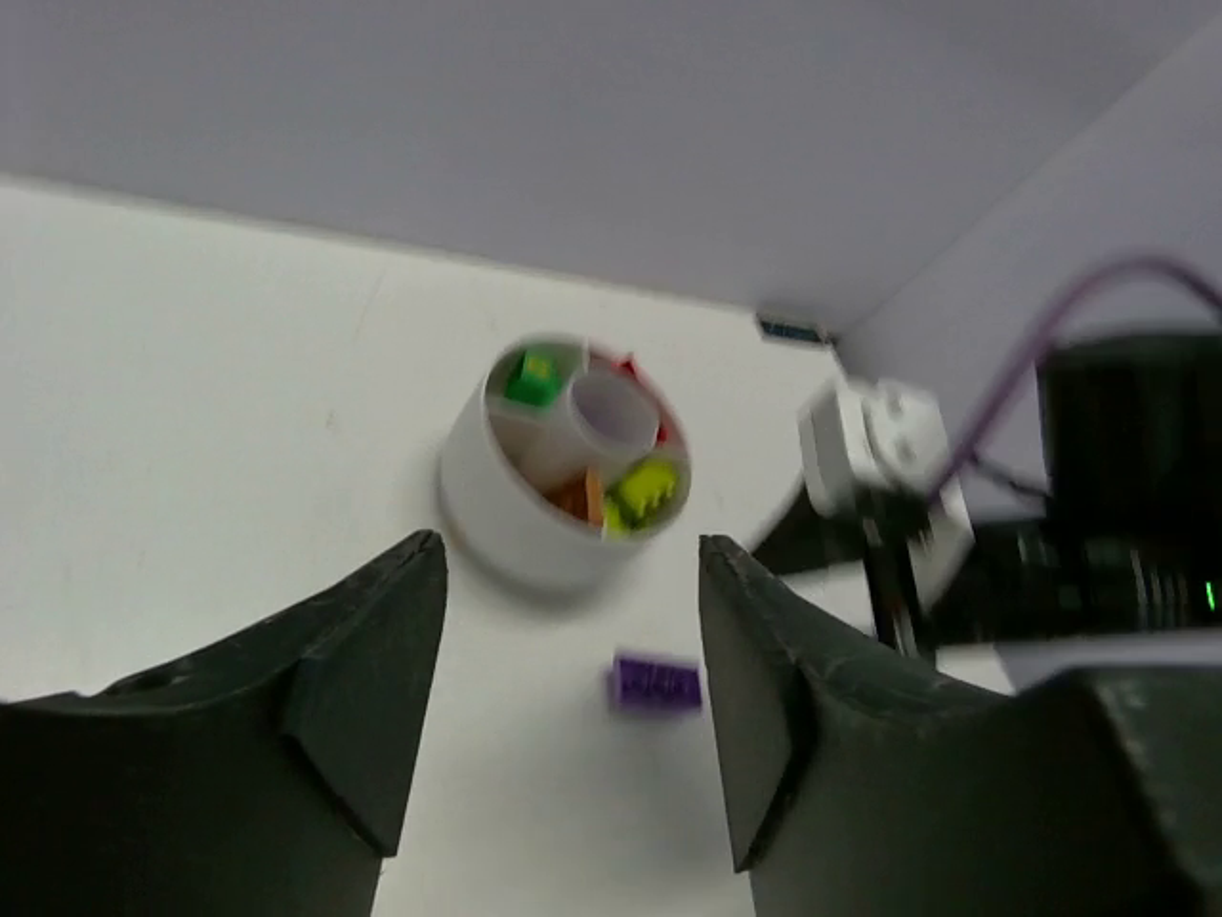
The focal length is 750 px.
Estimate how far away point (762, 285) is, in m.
0.79
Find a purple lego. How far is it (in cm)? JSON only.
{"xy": [642, 682], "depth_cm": 47.2}
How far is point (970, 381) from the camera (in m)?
0.80
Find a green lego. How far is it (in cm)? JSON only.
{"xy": [537, 383], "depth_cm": 46.4}
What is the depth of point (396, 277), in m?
0.58
